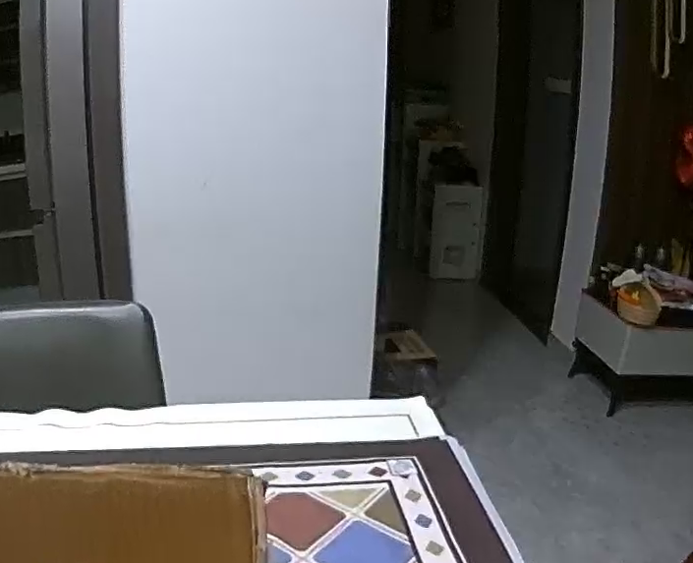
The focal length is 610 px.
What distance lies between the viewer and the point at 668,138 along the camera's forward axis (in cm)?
225.6

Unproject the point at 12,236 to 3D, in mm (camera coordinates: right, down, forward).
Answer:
(-1916, -342, 3160)

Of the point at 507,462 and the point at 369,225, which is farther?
the point at 507,462

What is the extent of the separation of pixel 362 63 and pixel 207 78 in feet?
1.130

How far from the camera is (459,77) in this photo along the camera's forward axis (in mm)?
3804

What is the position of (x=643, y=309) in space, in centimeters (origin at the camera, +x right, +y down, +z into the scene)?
(109.9, 5.5, 206.4)

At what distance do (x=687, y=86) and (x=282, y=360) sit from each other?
2041 millimetres

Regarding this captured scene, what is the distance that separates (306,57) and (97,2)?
48.7 cm

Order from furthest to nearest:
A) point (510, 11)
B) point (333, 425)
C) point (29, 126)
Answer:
point (510, 11) → point (29, 126) → point (333, 425)

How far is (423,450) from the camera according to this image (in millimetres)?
624

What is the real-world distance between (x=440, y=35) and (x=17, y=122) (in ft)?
9.128

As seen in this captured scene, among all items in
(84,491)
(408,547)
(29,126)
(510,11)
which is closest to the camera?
(84,491)

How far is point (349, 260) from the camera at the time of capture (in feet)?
4.839

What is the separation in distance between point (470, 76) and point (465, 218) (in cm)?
92.2

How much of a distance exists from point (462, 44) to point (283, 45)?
275.4 cm

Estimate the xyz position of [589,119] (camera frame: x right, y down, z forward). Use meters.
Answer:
(1.046, -0.740, 2.432)

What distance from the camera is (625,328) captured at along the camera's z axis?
6.898 feet

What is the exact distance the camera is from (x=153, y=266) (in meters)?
1.393

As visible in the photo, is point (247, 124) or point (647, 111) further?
point (647, 111)

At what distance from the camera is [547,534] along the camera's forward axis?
153.7 cm

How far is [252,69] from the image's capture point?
1299 millimetres

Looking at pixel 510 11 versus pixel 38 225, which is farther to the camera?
pixel 510 11

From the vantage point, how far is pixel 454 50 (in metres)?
3.805
